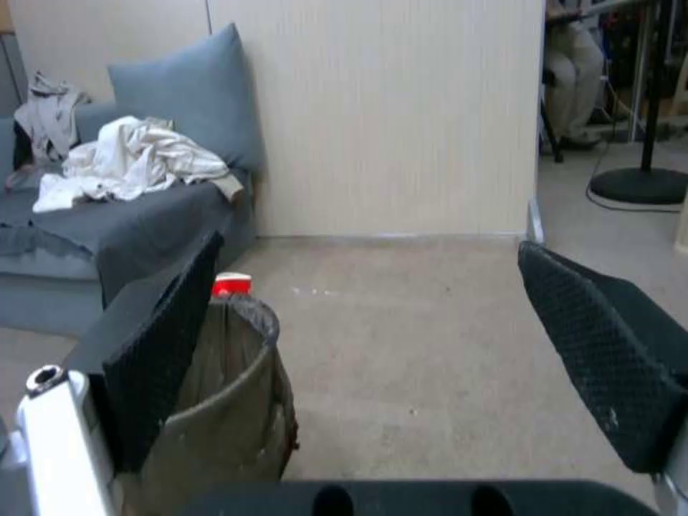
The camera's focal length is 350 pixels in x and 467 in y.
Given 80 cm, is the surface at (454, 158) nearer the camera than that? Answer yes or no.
No.
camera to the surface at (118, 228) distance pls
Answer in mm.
1012 mm.
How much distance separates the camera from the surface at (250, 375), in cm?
43.8 cm.
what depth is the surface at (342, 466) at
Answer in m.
0.637 m.
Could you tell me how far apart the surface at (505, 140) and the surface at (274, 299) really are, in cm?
97.5 cm.
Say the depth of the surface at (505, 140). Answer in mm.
1327 mm.
